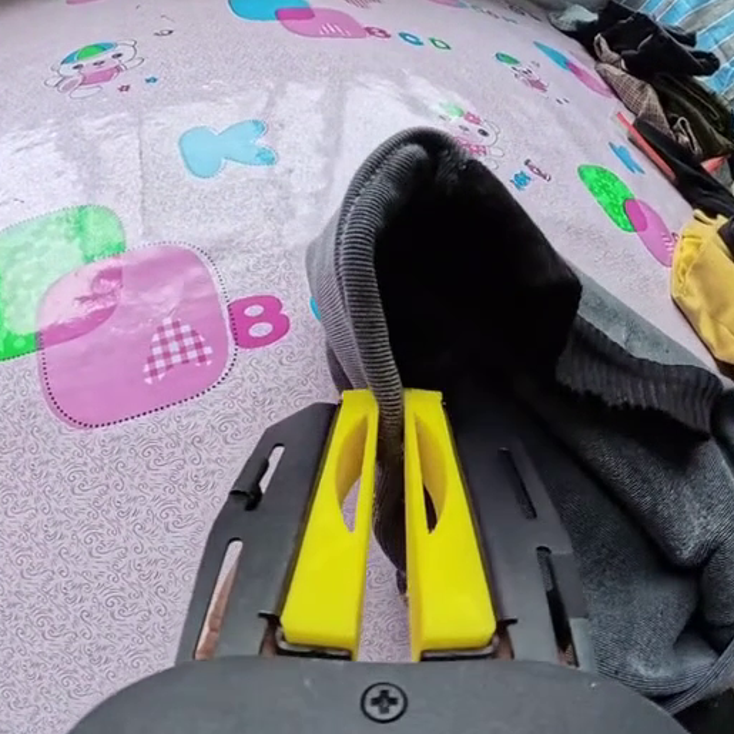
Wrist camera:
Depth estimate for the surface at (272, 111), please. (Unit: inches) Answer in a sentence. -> The z-distance from the camera to the surface at (272, 111) is 15.5in.
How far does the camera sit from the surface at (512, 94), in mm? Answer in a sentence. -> In this image, the depth of the surface at (512, 94) is roughly 613mm.
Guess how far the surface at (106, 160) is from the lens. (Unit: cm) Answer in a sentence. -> The range from the camera to the surface at (106, 160) is 30.4cm.
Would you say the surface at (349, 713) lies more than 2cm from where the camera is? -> Yes
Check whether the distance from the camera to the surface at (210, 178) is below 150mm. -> No
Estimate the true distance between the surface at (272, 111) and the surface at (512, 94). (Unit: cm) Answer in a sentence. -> The real-world distance between the surface at (272, 111) and the surface at (512, 94) is approximately 48.0cm.
